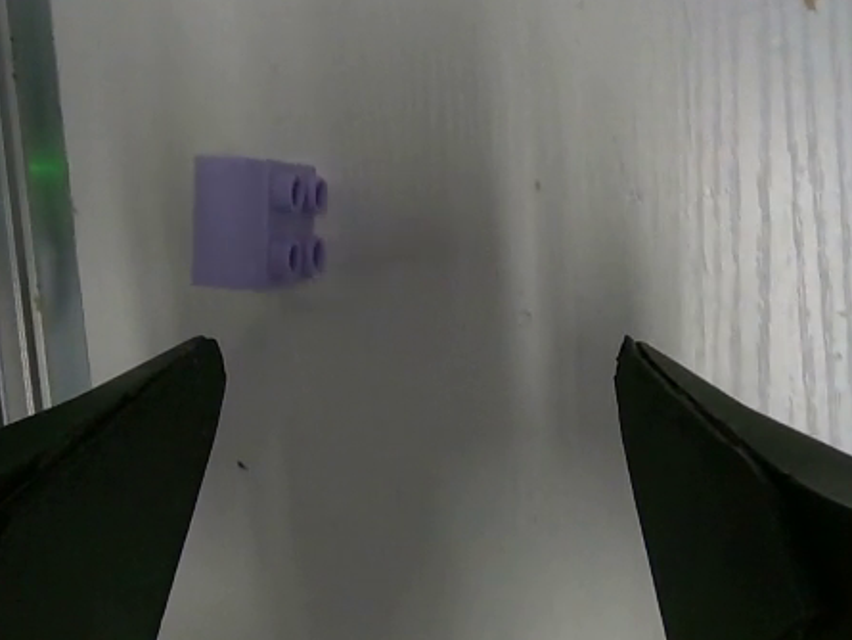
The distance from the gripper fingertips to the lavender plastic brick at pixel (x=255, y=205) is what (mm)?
60
